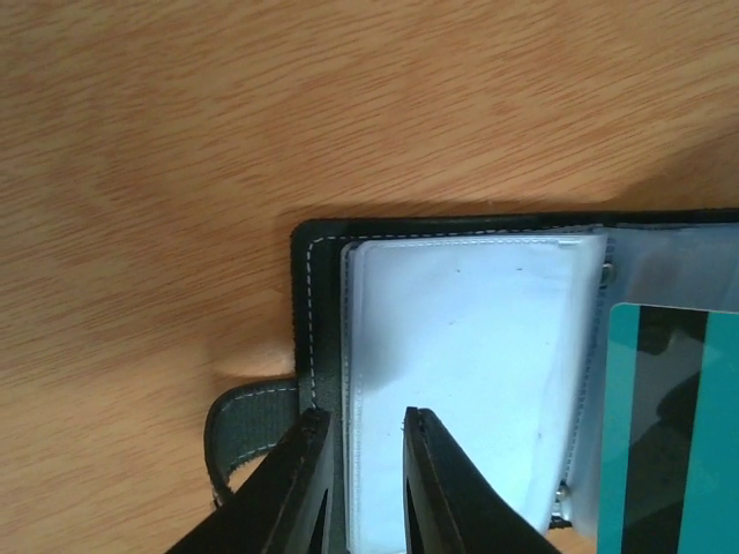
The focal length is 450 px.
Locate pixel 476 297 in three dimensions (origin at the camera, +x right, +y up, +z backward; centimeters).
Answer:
(2.6, -0.5, -10.5)

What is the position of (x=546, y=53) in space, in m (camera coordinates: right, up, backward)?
(0.040, 0.048, -0.099)

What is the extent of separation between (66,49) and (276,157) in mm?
43

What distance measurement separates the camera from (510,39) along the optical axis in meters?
0.096

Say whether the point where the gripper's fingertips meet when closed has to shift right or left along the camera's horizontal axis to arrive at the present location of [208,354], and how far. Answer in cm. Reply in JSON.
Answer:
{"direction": "left", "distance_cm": 3.9}

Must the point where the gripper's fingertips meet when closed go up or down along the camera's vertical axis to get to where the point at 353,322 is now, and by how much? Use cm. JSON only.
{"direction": "up", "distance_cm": 2.3}

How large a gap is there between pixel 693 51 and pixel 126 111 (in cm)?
12.6

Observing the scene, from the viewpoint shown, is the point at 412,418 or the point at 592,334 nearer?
the point at 412,418

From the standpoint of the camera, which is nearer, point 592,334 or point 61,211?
point 61,211

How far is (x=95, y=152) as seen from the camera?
0.091m

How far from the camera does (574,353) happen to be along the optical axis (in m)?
0.116

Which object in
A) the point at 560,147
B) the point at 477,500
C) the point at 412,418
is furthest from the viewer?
the point at 560,147

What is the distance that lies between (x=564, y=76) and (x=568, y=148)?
0.016m

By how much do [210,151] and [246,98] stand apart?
0.013 meters

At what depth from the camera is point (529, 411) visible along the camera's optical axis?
0.396 ft

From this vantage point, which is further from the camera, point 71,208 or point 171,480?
point 171,480

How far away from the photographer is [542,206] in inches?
4.36

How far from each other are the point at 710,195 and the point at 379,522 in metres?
0.125

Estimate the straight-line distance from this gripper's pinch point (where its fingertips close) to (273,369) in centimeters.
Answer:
3.2

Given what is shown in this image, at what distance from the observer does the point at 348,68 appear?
0.305ft

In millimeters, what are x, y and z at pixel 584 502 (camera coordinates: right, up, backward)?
(65, -68, -133)

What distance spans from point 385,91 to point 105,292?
76mm

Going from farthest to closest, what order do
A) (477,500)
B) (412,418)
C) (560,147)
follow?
(560,147) → (412,418) → (477,500)

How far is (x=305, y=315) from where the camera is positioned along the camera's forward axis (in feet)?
0.346

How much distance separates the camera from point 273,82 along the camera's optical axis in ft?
0.301

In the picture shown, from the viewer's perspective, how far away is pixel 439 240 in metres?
0.100

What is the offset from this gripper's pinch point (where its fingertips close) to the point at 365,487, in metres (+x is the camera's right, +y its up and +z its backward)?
(-0.001, -0.023, -0.024)
